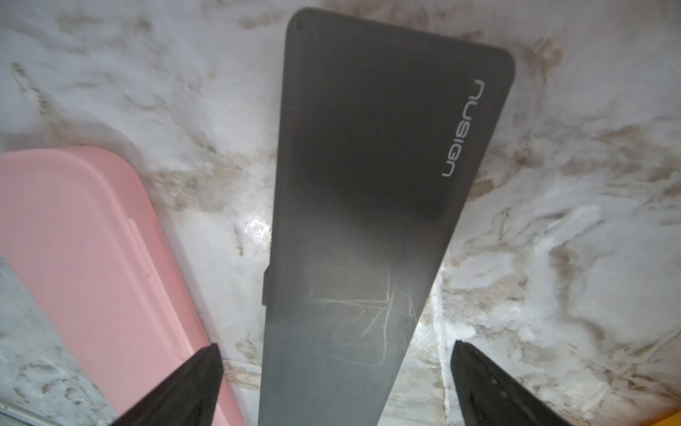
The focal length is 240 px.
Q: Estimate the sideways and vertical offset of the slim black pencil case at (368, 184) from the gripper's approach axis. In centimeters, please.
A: Right: 1.1 cm, up: 6.1 cm
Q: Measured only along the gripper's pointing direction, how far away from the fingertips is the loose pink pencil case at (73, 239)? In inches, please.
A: 1.4 in
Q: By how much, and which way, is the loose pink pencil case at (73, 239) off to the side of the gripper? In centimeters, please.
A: Left: 12.5 cm
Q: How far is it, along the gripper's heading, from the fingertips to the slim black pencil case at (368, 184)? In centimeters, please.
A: 1.8 cm
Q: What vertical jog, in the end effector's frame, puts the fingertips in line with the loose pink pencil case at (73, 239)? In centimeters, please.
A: Up: 3.0 cm
